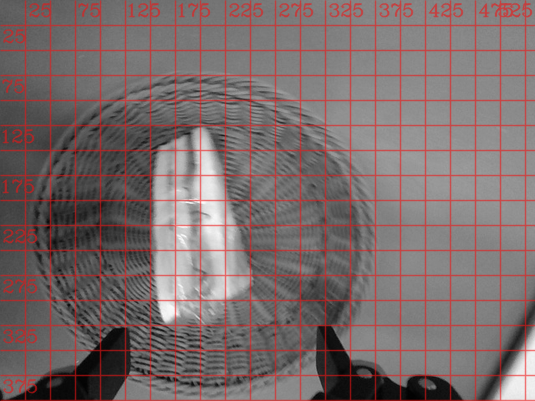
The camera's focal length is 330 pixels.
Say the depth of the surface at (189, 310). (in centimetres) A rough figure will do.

Roughly 21 centimeters.

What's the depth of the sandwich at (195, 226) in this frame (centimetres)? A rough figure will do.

Roughly 22 centimeters.

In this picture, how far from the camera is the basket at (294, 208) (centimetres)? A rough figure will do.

Roughly 31 centimeters.

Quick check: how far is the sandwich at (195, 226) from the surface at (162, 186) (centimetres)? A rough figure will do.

Roughly 5 centimeters.

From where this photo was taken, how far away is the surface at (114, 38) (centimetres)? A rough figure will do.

Roughly 28 centimeters.

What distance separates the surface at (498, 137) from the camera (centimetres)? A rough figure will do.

Roughly 31 centimeters.

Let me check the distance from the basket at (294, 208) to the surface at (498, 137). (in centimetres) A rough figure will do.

Roughly 21 centimeters.

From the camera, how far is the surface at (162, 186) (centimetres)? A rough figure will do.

Roughly 25 centimeters.

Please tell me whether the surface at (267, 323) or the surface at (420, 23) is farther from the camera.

The surface at (267, 323).

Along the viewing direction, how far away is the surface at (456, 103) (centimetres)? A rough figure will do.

Roughly 31 centimeters.

